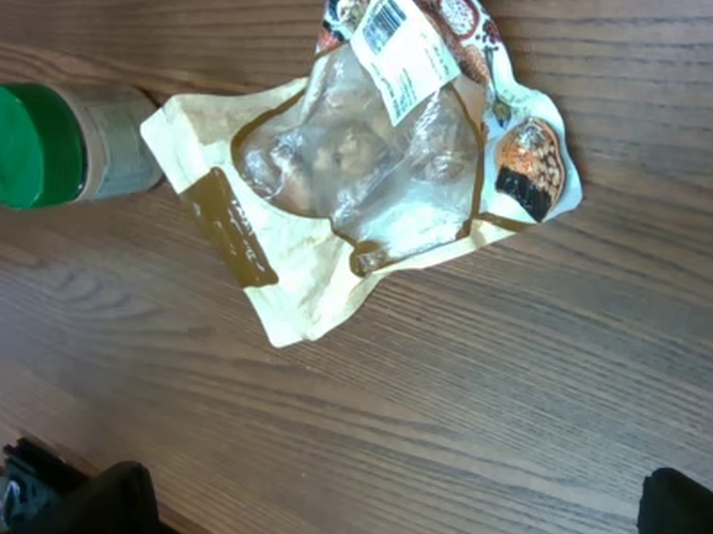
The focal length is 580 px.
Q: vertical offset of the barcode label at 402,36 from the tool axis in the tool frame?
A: 2.5 in up
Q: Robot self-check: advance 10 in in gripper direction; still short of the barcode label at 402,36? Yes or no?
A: no
